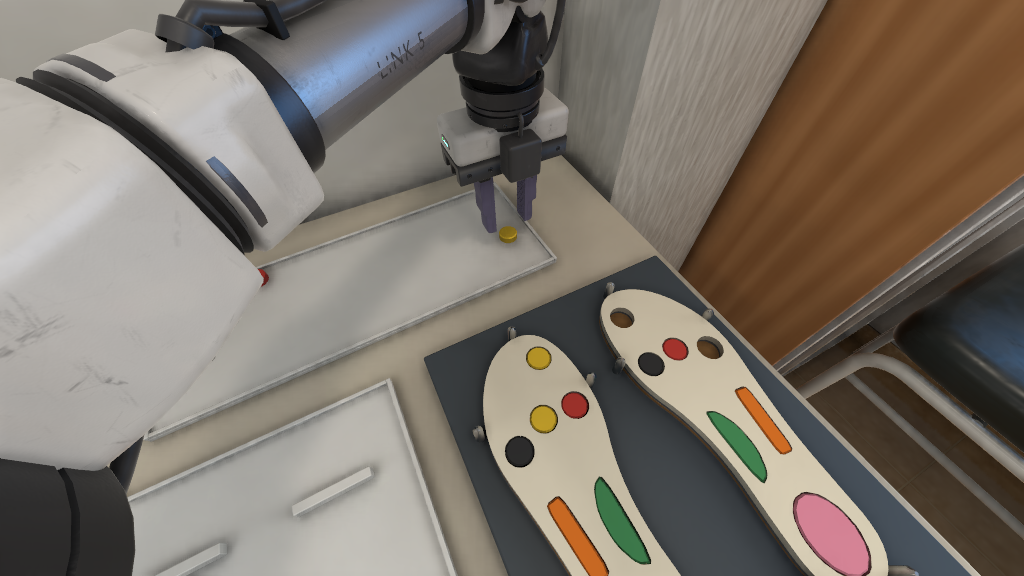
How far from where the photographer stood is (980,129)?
1.200 feet

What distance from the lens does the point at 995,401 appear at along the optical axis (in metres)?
0.573

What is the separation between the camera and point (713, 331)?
34.5 centimetres

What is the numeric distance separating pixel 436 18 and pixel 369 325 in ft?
0.946

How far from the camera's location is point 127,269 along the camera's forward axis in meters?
0.087

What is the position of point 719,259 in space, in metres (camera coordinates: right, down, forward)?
(0.407, -0.056, 0.723)

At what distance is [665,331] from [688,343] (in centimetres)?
2.2

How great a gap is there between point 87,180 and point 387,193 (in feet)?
1.541

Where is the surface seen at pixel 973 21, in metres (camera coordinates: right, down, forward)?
(0.433, -0.250, 0.345)

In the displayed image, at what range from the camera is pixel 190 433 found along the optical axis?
0.326 m

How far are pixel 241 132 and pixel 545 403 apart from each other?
0.877 ft

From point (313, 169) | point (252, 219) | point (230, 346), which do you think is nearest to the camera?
point (252, 219)

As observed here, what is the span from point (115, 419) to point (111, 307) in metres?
0.032

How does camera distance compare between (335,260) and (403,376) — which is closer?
(403,376)

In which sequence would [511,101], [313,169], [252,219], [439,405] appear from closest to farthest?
[252,219]
[313,169]
[511,101]
[439,405]

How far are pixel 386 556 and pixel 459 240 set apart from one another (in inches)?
12.39

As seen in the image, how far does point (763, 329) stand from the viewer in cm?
69.1

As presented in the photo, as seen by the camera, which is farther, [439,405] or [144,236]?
[439,405]

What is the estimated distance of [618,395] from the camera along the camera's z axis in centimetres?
32.5

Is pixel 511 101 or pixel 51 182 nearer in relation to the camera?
pixel 51 182

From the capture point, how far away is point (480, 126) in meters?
0.308

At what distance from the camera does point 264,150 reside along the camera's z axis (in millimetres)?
119

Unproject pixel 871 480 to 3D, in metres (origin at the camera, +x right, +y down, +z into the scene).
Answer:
(0.276, 0.148, 0.282)
